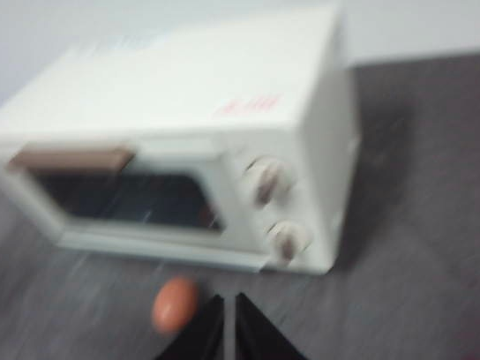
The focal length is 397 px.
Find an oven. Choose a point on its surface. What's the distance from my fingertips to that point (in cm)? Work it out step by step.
Where the fingertips would meet: at (230, 306), depth ≈ 12.3 cm
Oven: at (176, 145), depth ≈ 31.7 cm
Ahead = object depth - fingertip depth = 31.7 - 12.3 = 19.4 cm
Right of the fingertips ≈ -4.2 cm
Down from the fingertips ≈ -8.1 cm
Total distance = √(ahead² + right² + down²) = √(19.4² + (-4.2)² + (-8.1)²) = 21.4 cm
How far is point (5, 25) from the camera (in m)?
0.81
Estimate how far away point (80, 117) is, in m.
0.37
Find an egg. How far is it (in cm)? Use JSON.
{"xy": [174, 305], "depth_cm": 39.5}
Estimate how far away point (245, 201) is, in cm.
34.0
